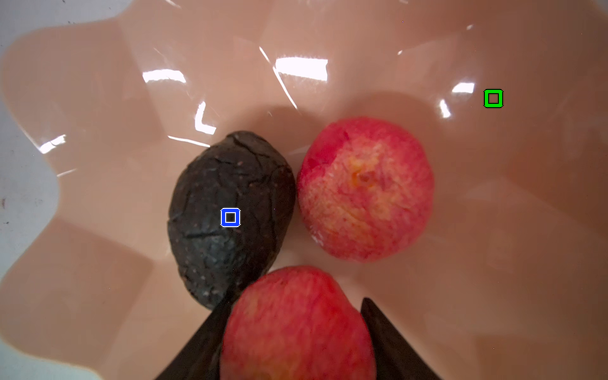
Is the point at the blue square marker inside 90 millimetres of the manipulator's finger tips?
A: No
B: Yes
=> B: Yes
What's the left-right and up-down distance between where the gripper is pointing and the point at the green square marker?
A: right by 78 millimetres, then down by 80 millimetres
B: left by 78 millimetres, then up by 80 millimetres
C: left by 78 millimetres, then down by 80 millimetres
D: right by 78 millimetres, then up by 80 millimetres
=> D: right by 78 millimetres, then up by 80 millimetres
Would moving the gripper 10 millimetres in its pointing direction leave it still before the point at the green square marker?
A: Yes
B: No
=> A: Yes
